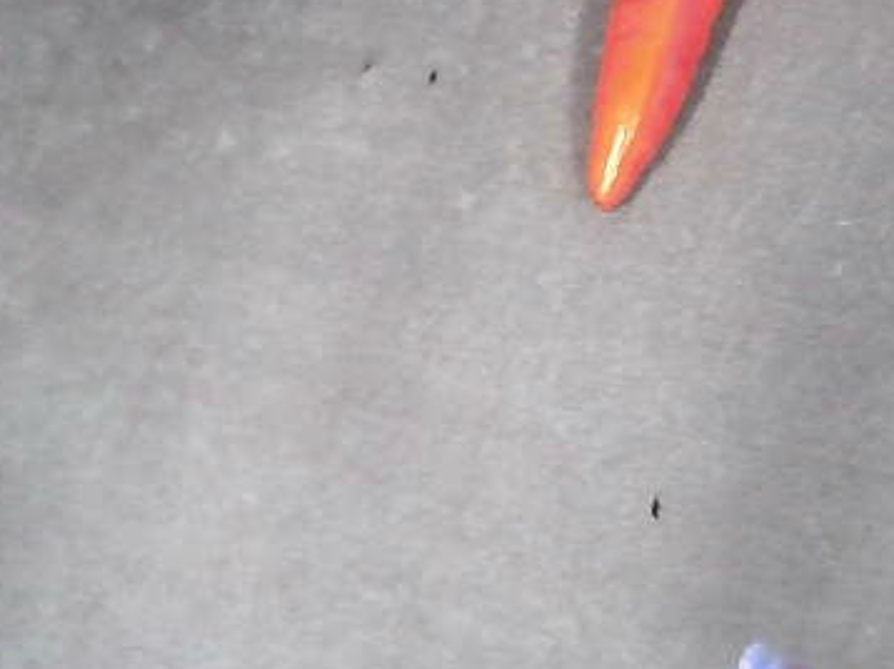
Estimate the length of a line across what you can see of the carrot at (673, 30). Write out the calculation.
Actual size: about 3.0 cm
Edge pixels: (613, 9), (707, 42)
Size in the image = sqrt((707 - 613)^2 + (42 - 9)^2) = 100 px
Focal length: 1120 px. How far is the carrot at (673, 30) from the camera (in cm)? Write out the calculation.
Distance = focal length * actual size / size in the image = 1120 * 3.0 / 100 = 33.6 cm
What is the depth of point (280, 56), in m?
0.395
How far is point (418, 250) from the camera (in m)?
0.365
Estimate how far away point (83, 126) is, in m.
0.407
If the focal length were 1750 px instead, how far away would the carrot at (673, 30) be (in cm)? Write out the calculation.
Distance = focal length * actual size / size in the image = 1750 * 3.0 / 100 = 52.5 cm
